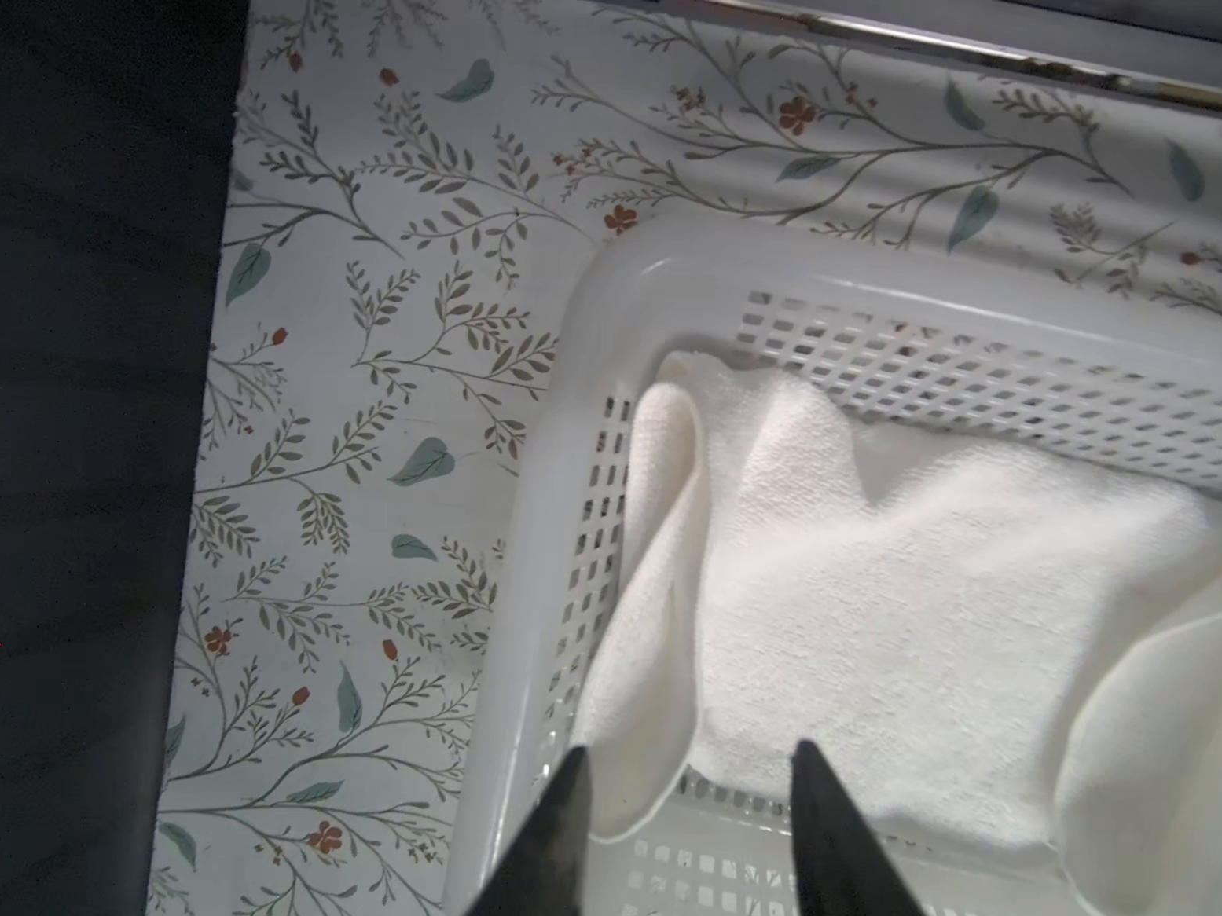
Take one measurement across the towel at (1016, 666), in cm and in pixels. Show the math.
True size ≈ 18.5 cm
Endpoints: (979, 857), (1058, 457)
Size in the image = √((1058 − 979)² + (857 − 457)²) = 408 px
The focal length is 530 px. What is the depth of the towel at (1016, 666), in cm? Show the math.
Depth = focal length × true size / size in the image = 530 × 18.5 / 408 = 24.0 cm
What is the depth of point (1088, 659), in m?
0.233
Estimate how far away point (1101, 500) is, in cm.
21.6
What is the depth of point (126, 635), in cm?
27.7
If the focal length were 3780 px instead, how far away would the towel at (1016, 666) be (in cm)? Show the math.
Depth = focal length × true size / size in the image = 3780 × 18.5 / 408 = 171.4 cm
